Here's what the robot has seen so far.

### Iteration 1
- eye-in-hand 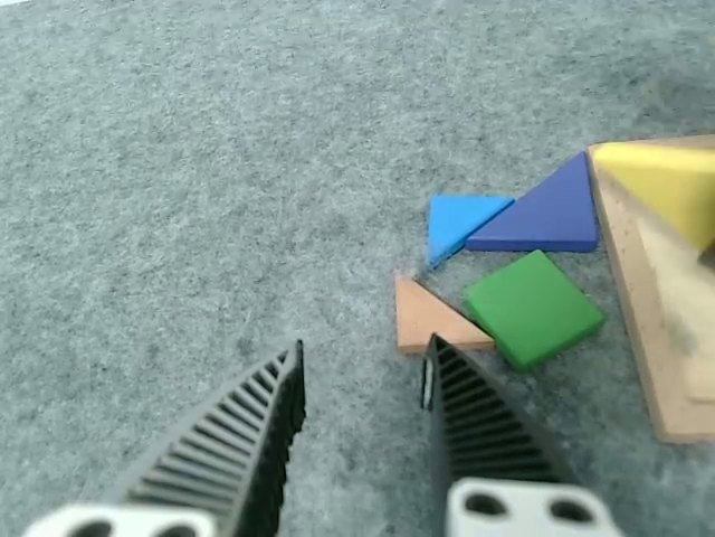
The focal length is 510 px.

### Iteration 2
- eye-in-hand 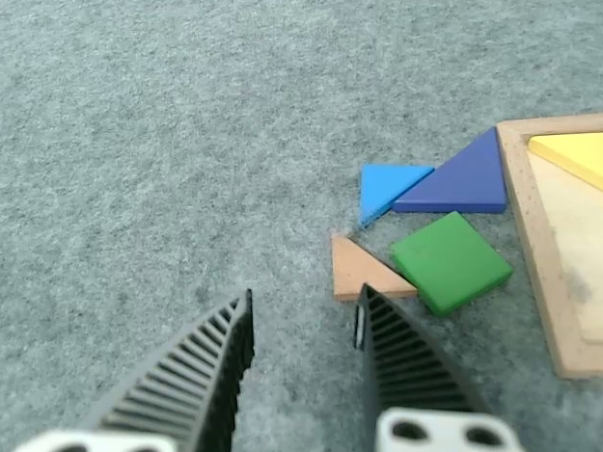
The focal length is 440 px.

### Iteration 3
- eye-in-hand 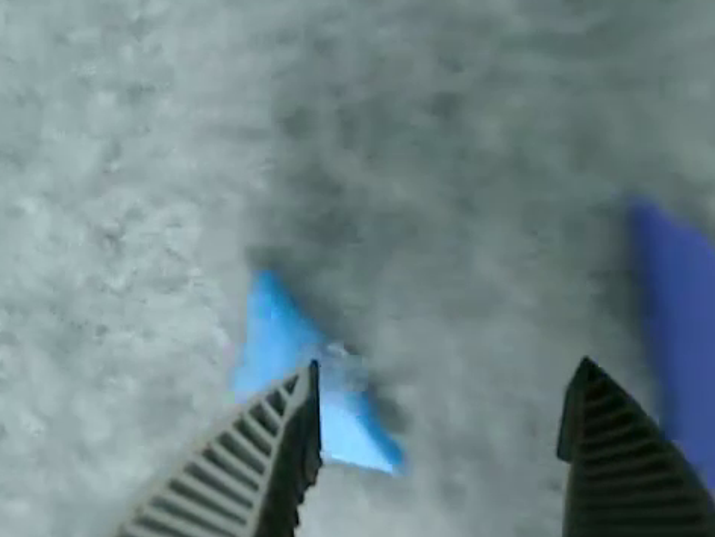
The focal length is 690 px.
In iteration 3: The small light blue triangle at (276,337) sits 132 mm from the camera.
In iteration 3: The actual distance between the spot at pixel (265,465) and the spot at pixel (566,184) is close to 74 mm.
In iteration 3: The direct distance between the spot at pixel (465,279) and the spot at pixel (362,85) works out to 41 mm.
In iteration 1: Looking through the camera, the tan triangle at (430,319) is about 177 mm away.
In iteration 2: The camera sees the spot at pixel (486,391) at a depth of 157 mm.
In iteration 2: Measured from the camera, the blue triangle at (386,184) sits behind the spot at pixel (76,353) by 29 mm.
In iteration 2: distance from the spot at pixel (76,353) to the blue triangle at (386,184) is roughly 146 mm
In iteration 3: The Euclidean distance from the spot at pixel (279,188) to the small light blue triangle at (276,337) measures 28 mm.
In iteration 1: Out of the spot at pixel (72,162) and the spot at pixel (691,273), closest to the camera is the spot at pixel (691,273).
